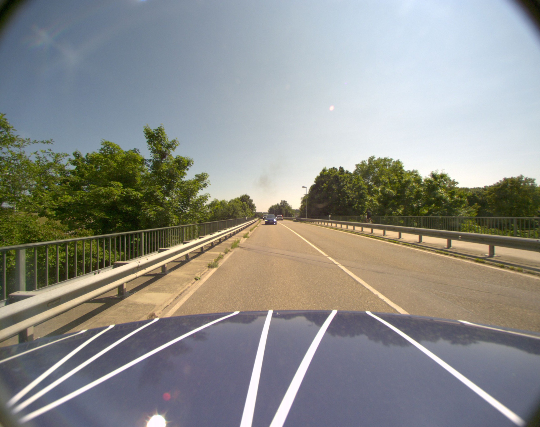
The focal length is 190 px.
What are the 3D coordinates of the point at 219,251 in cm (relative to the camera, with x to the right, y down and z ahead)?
(-226, 156, 833)

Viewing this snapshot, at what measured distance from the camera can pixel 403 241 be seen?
9179 mm

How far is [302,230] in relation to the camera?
1673 cm

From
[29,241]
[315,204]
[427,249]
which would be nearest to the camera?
[29,241]

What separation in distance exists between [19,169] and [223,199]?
165 ft

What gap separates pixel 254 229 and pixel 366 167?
4466cm

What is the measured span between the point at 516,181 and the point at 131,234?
7490 cm

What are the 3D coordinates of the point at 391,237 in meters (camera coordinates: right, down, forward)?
(6.68, 1.22, 10.54)

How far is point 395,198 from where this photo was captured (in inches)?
797

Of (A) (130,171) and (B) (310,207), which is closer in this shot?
(A) (130,171)

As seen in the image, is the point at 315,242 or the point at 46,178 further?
the point at 315,242

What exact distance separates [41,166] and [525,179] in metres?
74.0

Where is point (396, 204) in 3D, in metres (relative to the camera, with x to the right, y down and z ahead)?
(13.68, -1.19, 20.75)

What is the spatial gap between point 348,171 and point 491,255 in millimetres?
38058

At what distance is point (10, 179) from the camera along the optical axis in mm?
3200

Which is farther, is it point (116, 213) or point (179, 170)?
point (179, 170)

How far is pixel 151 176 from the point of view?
9.99 m

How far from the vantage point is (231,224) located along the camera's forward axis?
17707 millimetres

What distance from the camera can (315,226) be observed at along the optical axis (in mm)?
21072

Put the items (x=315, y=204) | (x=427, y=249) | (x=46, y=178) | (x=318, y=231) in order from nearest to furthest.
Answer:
1. (x=46, y=178)
2. (x=427, y=249)
3. (x=318, y=231)
4. (x=315, y=204)

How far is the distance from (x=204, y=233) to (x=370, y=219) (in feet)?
51.1

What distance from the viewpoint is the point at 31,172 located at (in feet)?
12.8

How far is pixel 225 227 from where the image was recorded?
1527 centimetres
